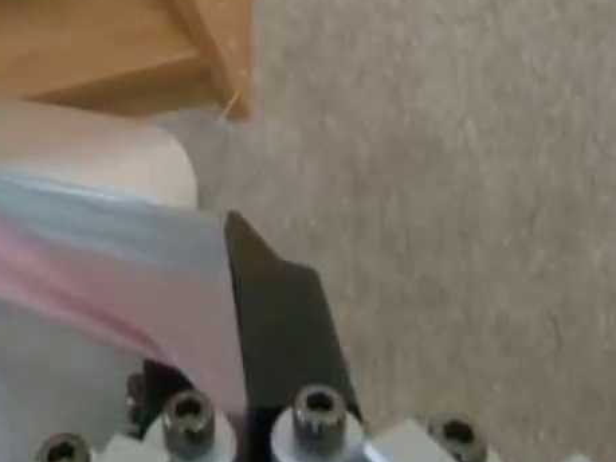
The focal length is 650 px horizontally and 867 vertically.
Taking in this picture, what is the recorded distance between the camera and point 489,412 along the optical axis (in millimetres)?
420

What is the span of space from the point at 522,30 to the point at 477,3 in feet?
0.112

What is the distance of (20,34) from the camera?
0.487 meters

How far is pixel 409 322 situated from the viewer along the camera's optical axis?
0.441 meters

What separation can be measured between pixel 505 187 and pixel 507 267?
4.1cm

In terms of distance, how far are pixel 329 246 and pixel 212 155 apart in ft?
0.350

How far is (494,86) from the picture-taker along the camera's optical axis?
0.472 m

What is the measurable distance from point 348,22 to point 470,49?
0.289 feet

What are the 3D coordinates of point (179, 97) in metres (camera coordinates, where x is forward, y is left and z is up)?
(0.499, 0.100, 0.078)

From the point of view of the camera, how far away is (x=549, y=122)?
0.459m

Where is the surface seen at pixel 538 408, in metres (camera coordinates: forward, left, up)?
(0.416, -0.131, -0.077)

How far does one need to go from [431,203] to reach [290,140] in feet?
0.345

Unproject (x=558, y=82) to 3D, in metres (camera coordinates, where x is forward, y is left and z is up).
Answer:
(0.465, -0.162, 0.074)

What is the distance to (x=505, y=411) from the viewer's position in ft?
1.375

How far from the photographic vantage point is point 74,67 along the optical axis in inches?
18.47

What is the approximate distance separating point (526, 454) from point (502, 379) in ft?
0.111

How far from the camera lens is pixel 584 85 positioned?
46.2 cm

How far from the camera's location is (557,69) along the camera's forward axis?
468 millimetres
